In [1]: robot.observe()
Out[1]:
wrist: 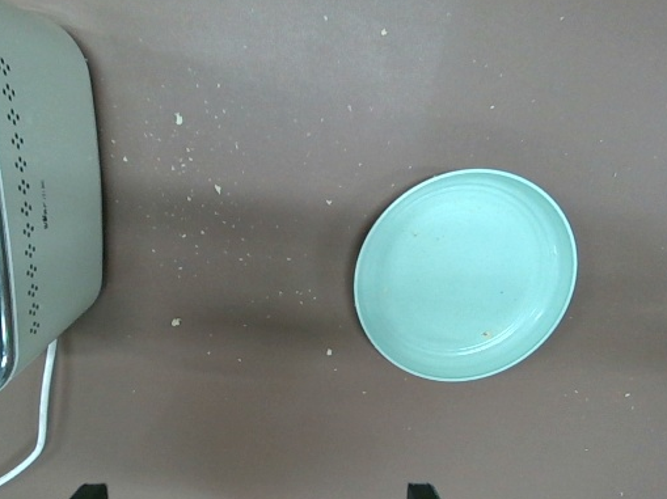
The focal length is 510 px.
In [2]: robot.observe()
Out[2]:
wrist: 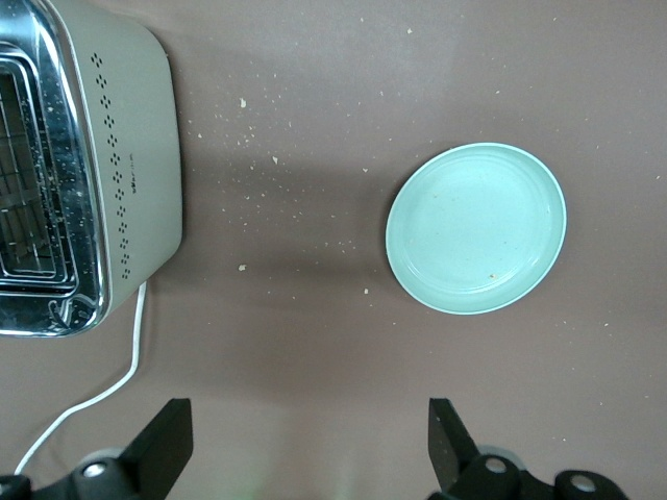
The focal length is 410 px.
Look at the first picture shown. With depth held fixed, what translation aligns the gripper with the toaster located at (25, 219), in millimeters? 151 millimeters left, then 100 millimeters up
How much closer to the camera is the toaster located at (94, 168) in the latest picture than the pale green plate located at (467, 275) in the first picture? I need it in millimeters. 203 millimeters
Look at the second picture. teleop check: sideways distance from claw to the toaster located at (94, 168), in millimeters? 153 millimeters left
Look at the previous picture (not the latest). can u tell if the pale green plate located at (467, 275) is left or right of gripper Right
